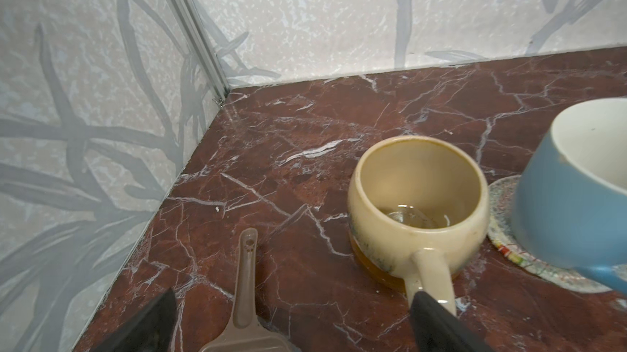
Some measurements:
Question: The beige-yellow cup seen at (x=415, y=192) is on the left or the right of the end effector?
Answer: right

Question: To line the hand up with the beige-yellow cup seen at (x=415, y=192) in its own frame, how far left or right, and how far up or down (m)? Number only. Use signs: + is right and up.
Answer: (0.120, -0.036)

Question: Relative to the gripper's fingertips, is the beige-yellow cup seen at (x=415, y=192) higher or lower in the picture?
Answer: higher

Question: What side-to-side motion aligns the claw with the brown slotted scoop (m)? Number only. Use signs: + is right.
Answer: -0.040

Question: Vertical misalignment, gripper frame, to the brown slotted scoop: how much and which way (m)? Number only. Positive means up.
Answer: -0.131

